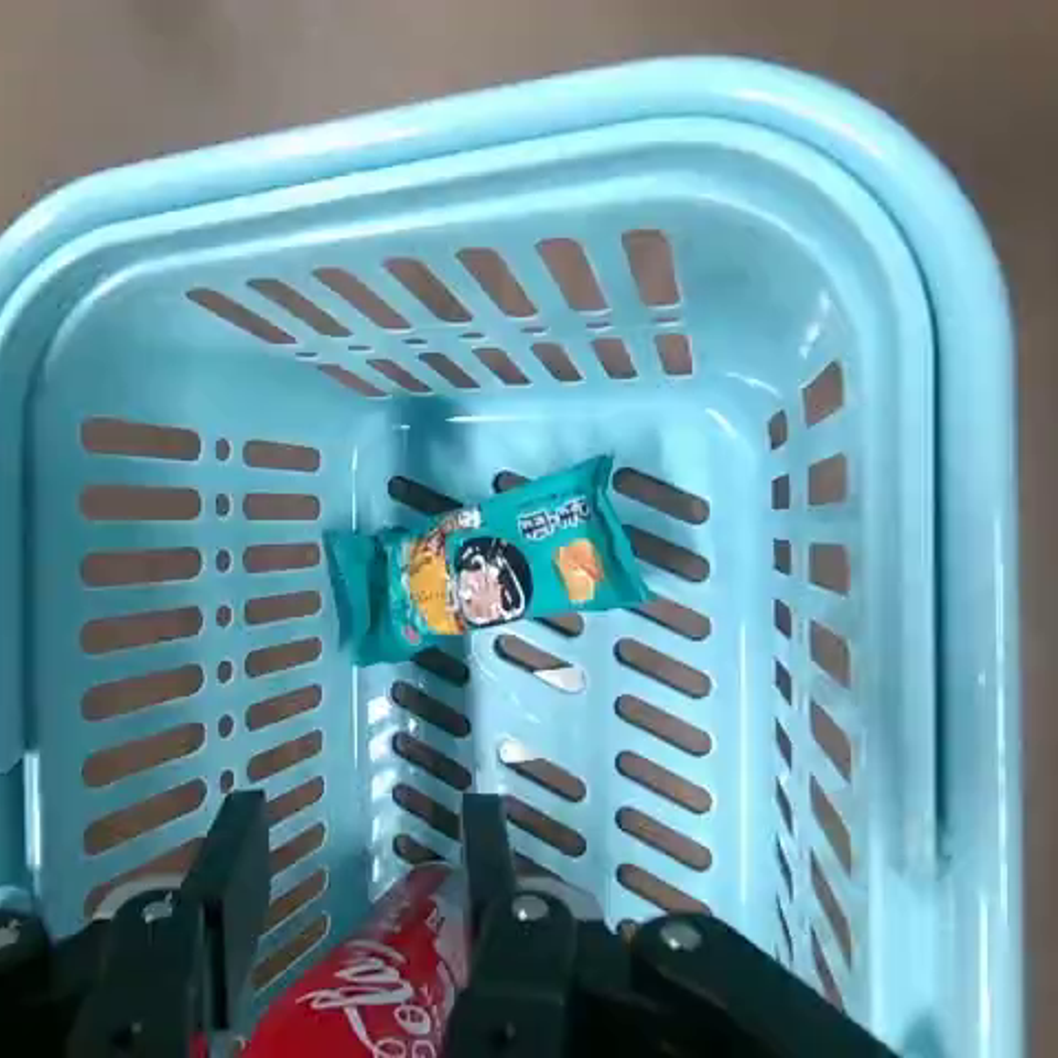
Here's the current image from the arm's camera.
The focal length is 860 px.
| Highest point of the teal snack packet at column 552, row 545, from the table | 1.6 inches |
